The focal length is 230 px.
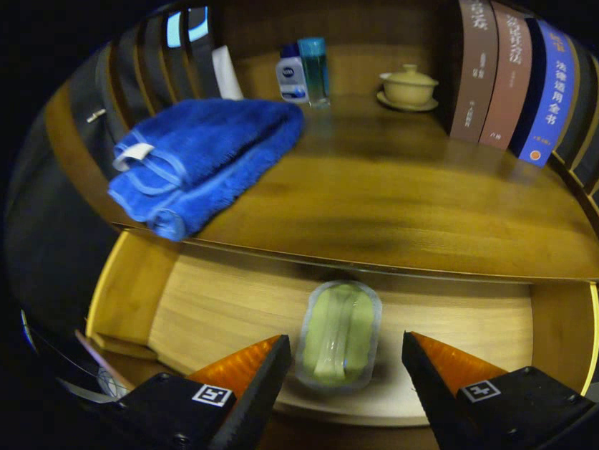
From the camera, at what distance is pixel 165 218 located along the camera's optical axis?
0.16 meters

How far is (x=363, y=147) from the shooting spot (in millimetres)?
213

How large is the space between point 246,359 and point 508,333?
26.0cm

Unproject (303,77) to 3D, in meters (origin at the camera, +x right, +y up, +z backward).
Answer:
(-0.009, 0.256, -0.287)

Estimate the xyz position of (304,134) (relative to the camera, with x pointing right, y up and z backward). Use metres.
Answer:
(0.001, 0.120, -0.253)

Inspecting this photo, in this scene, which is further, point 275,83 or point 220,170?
point 275,83

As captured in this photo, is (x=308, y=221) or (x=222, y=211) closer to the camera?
(x=308, y=221)

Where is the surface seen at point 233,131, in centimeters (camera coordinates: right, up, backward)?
(-5.9, 9.1, -18.1)

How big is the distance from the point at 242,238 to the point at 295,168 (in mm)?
90

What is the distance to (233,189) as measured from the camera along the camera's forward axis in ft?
0.61

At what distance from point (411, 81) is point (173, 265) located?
16.99 inches

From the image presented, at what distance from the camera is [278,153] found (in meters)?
0.22

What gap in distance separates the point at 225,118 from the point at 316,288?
0.712 feet

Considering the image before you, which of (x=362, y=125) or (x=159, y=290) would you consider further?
(x=159, y=290)

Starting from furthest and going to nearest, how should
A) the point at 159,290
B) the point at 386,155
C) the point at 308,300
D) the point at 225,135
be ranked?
the point at 159,290 → the point at 308,300 → the point at 386,155 → the point at 225,135

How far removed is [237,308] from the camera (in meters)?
0.25

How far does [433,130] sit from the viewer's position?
0.729ft

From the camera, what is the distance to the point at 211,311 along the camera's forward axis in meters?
0.26

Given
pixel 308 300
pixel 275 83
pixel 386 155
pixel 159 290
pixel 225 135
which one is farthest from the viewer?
pixel 275 83

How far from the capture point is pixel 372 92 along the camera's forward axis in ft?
1.06

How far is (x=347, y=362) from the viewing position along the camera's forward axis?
177 millimetres

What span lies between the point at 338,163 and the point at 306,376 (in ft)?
0.76
